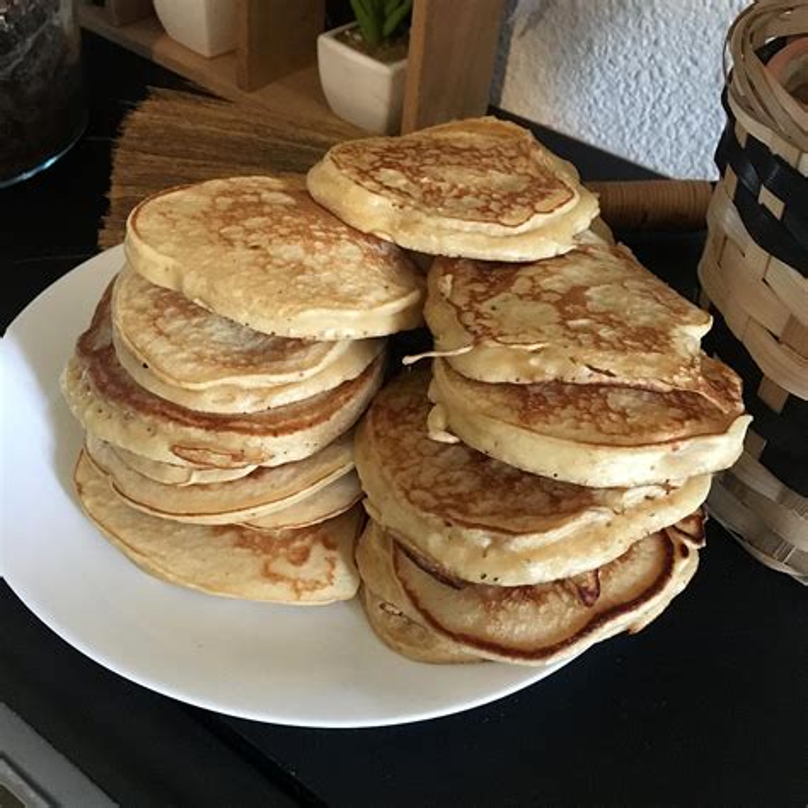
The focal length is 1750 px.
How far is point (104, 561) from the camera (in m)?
0.62
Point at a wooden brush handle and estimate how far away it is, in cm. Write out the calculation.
Pixel: (653, 203)
Endpoints: (600, 203), (708, 203)
Span in pixels = 708 − 600 = 108 px
Physical span ≈ 4.9 cm
Depth = focal length × physical span / span in pixels = 1750 × 4.9 / 108 = 79.4 cm
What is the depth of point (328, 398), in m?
0.61
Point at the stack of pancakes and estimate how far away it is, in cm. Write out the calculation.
Pixel: (524, 406)
Endpoints: (483, 120), (570, 657)
Span in pixels = √((570 − 483)² + (657 − 120)²) = 544 px
Physical span ≈ 18.2 cm
Depth = focal length × physical span / span in pixels = 1750 × 18.2 / 544 = 58.5 cm
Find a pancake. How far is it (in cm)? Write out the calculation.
Pixel: (495, 502)
Endpoints: (355, 457), (686, 515)
Span in pixels = √((686 − 355)² + (515 − 457)²) = 336 px
Physical span ≈ 11.1 cm
Depth = focal length × physical span / span in pixels = 1750 × 11.1 / 336 = 57.8 cm
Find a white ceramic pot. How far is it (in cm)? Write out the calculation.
Pixel: (360, 84)
Endpoints: (317, 38), (399, 126)
Span in pixels = √((399 − 317)² + (126 − 38)²) = 120 px
Physical span ≈ 5.9 cm
Depth = focal length × physical span / span in pixels = 1750 × 5.9 / 120 = 86.0 cm
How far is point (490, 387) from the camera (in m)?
0.57
